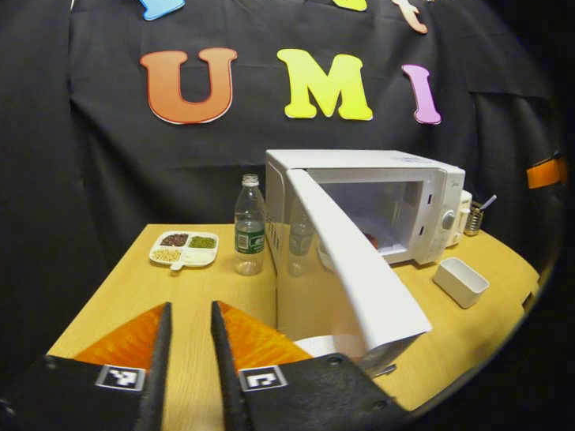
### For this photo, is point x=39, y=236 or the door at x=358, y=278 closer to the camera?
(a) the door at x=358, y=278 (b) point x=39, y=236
(a)

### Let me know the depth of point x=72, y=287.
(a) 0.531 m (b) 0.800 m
(a)

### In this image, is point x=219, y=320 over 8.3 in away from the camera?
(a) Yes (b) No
(b)

